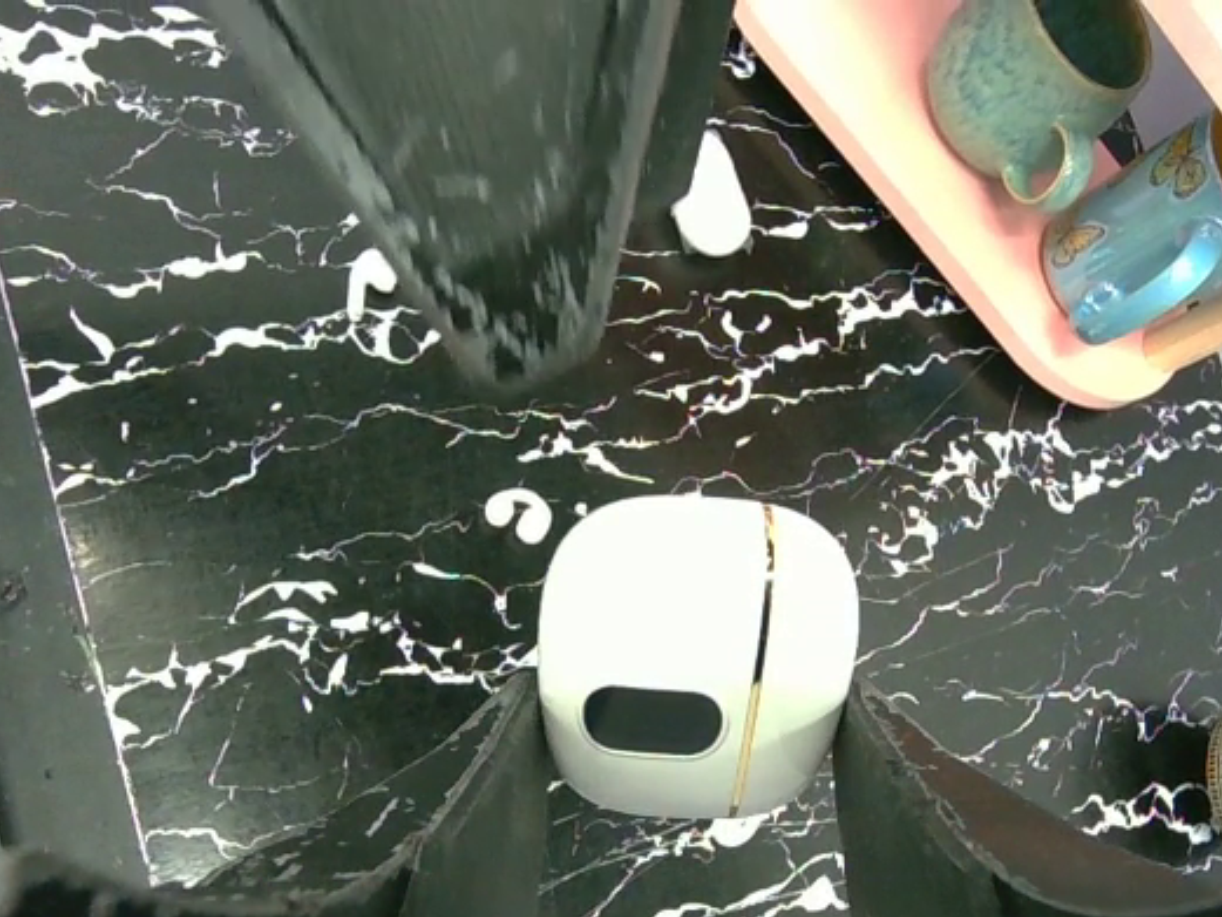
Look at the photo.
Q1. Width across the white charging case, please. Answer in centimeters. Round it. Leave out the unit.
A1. 4

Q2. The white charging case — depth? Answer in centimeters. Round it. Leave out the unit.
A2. 12

